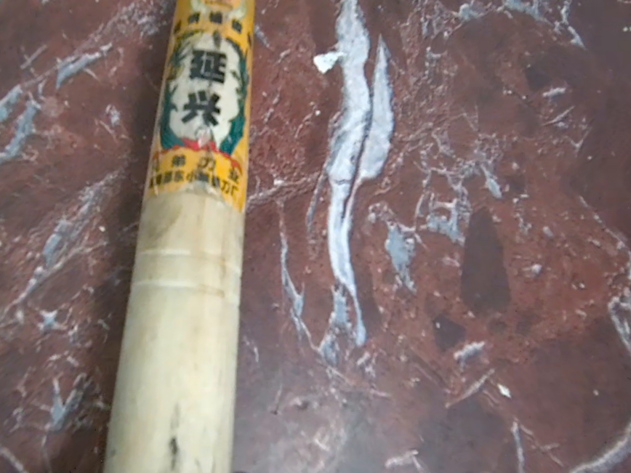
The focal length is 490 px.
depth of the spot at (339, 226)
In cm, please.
13.9 centimetres
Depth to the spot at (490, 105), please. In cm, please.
17.8 centimetres
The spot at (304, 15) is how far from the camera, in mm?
156 millimetres
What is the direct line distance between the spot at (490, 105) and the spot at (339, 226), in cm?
7.1 centimetres
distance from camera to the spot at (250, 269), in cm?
12.4 centimetres
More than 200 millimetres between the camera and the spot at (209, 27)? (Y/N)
N
